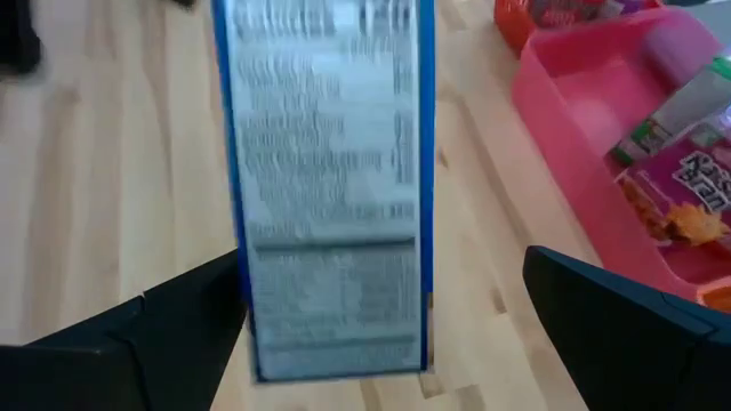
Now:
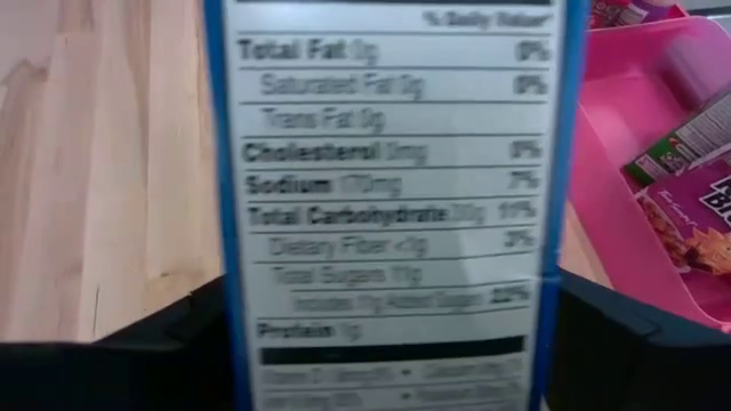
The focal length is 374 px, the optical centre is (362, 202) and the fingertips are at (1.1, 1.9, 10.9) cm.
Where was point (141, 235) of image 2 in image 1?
[169, 236]
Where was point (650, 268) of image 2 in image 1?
[633, 246]
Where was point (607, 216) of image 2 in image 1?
[591, 199]
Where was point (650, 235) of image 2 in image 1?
[631, 215]
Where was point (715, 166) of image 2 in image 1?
[682, 144]
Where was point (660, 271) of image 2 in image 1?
[641, 247]
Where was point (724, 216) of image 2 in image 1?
[695, 189]
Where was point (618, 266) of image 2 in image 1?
[605, 245]
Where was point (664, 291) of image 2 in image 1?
[645, 265]
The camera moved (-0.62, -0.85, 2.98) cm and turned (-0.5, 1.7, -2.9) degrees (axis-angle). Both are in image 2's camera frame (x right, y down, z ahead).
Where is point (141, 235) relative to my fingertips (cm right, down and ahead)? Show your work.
Match in image 1: (169, 236)
Lens distortion: small, but the point shifts too little to triangulate reliably
Depth ≈ 29.0 cm
Right of the camera ≈ -17.4 cm
Down from the camera ≈ 2.6 cm
Offset = (right, down, depth) − fingertips = (-17.4, 2.6, 29.0) − (1.1, 1.9, 10.9) = (-18.5, 0.7, 18.1) cm
Between the fingers? no
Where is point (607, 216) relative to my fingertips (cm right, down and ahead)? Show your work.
Match in image 1: (591, 199)
Lens distortion: small
Without the rotation = (591, 199) rotated by (0.5, -1.7, 2.9) degrees = (576, 207)
Disparity in x = 576 − 607 = -31 px
Pixels from centre = 576 − 362 = 214 px
Depth = (focal length × move right − pixels from centre × move ahead) / disparity = (374 × (-0.62) − 214 × 2.98) / (-31) = (-231.88 − 637.72) / (-31) = -869.6 / (-31) = 28.1 cm
Right of the camera ≈ 18.6 cm
Down from the camera ≈ 1.0 cm
Offset = (right, down, depth) − fingertips = (18.6, 1.0, 28.1) − (1.1, 1.9, 10.9) = (17.5, -0.9, 17.2) cm
Between the fingers? no
